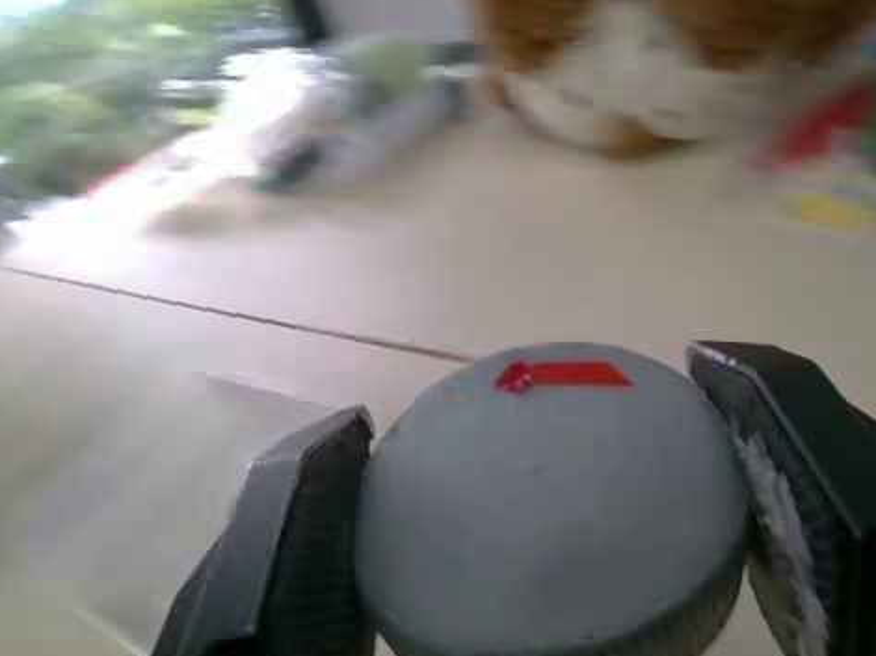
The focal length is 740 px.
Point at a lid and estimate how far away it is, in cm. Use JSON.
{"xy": [551, 519], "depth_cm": 7.8}
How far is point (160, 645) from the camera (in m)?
0.064
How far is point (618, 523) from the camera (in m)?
0.076
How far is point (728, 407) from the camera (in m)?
0.086
